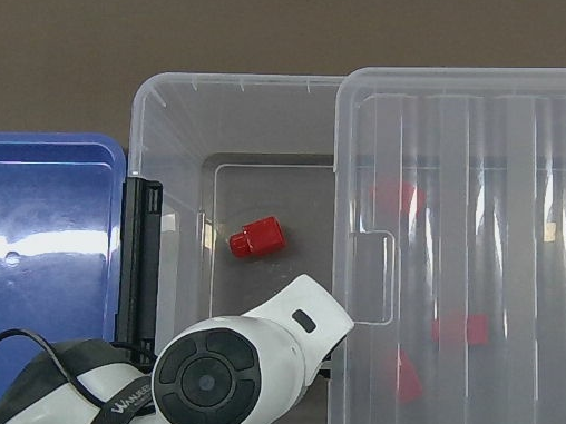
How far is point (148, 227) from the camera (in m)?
0.70
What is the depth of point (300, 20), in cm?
89.2
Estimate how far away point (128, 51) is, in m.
0.89
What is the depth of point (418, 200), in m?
0.81
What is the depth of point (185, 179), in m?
0.87
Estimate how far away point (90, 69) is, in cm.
88.6
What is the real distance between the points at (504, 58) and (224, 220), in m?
0.38
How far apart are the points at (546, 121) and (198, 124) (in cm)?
39.9
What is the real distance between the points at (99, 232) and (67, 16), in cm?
26.1
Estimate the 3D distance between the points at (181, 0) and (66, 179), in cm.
24.8
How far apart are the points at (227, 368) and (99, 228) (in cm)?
44.2
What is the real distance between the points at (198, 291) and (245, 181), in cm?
13.6
